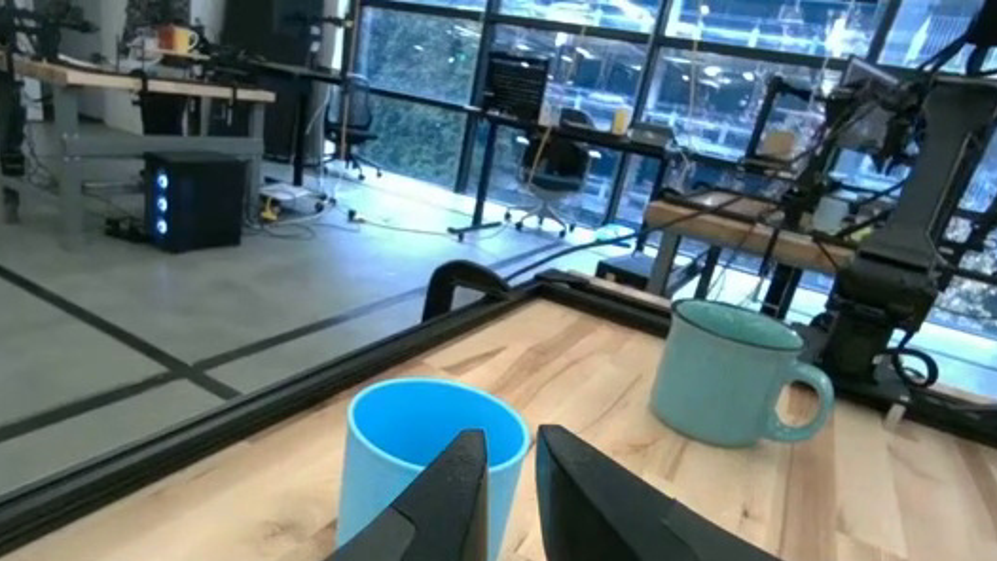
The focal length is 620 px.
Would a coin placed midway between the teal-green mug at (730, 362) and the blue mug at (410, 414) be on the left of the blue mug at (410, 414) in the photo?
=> No
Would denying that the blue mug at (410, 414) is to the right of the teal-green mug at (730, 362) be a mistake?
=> No
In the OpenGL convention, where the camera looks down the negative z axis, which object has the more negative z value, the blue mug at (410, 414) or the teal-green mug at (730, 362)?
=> The teal-green mug
